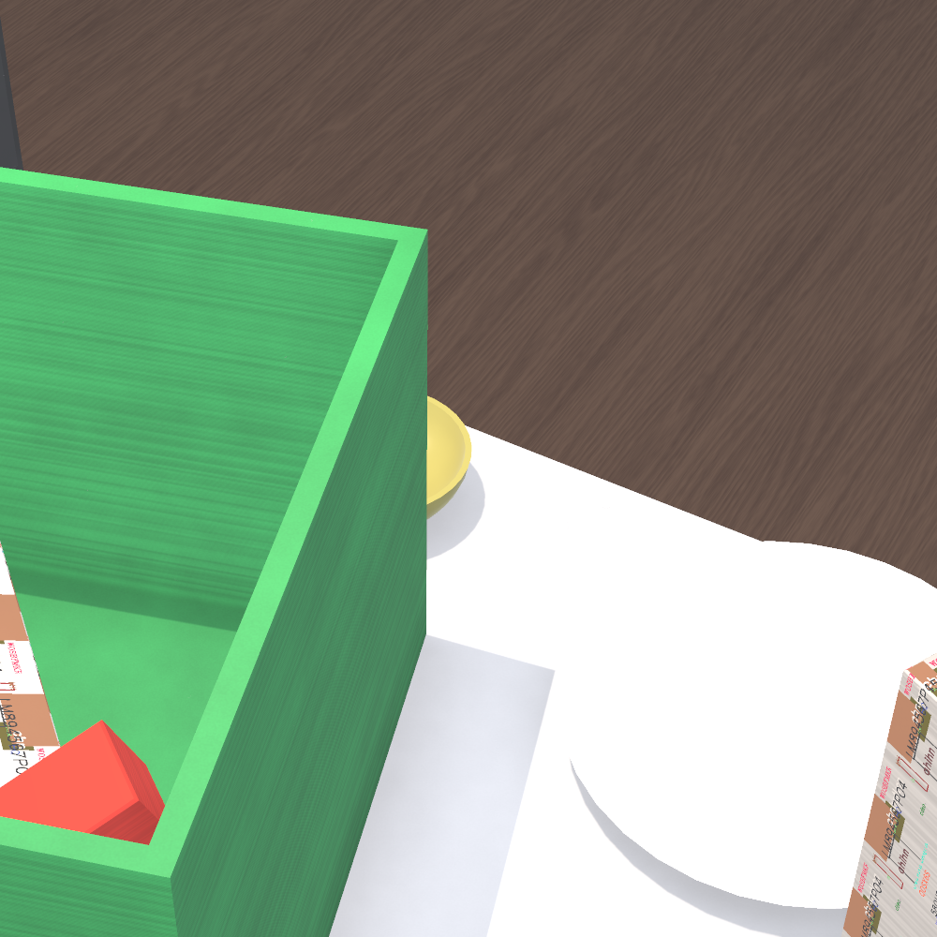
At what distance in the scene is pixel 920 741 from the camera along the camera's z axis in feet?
2.18

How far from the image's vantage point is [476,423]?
245.1 cm

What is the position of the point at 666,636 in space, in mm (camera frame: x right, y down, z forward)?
(86, 73, 921)

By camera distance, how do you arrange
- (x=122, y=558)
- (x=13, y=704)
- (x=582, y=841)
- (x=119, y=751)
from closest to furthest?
(x=119, y=751) → (x=13, y=704) → (x=582, y=841) → (x=122, y=558)

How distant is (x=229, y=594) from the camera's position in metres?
0.93

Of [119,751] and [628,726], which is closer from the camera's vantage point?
[119,751]

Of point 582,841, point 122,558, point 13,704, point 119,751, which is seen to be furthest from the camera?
point 122,558

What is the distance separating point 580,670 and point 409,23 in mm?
2319

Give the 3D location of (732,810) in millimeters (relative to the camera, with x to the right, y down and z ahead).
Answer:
(107, 139, 858)

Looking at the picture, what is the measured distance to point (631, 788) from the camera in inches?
33.67

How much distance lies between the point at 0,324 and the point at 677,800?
33.4cm

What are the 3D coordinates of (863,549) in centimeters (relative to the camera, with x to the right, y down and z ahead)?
(43.1, 8.8, 230.8)

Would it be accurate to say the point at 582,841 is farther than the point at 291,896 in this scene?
Yes

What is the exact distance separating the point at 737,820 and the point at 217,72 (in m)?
2.29

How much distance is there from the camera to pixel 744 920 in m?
0.82

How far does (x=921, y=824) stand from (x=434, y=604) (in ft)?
1.03

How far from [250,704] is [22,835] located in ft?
0.27

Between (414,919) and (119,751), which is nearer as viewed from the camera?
(119,751)

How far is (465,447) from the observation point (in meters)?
0.97

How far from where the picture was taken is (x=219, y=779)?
0.60m

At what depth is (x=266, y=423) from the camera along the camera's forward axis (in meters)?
0.85

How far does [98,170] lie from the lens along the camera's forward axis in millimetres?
2810

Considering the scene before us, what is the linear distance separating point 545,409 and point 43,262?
1.67m
